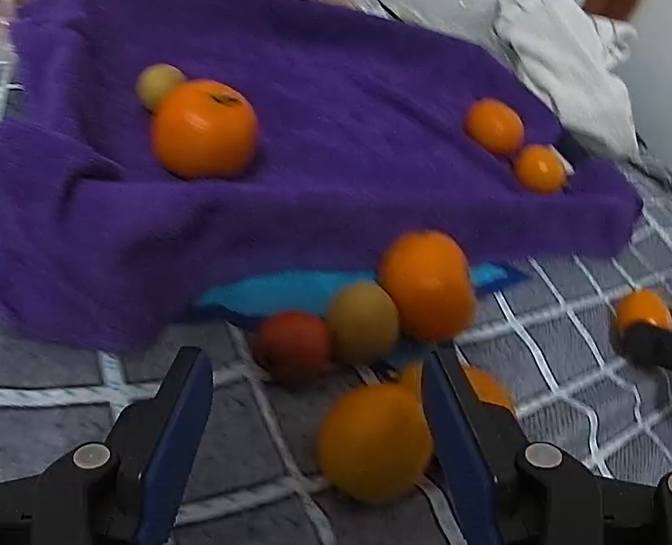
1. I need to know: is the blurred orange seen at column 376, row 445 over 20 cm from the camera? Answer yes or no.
no
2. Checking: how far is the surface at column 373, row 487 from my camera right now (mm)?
124 mm
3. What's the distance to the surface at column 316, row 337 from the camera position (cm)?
15.1 cm
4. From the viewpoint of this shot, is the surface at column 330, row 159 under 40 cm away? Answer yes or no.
yes
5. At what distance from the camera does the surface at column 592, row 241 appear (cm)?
27.5 cm
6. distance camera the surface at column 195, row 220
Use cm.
14.2 cm
